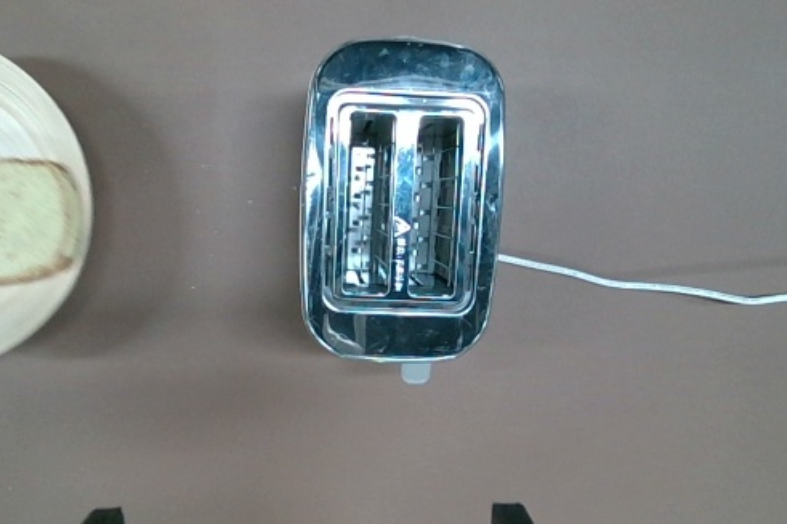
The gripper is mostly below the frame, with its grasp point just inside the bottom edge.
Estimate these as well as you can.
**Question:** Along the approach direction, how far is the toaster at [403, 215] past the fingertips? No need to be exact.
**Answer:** 325 millimeters

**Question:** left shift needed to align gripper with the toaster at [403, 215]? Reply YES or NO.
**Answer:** NO

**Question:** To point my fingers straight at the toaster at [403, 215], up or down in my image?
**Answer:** up

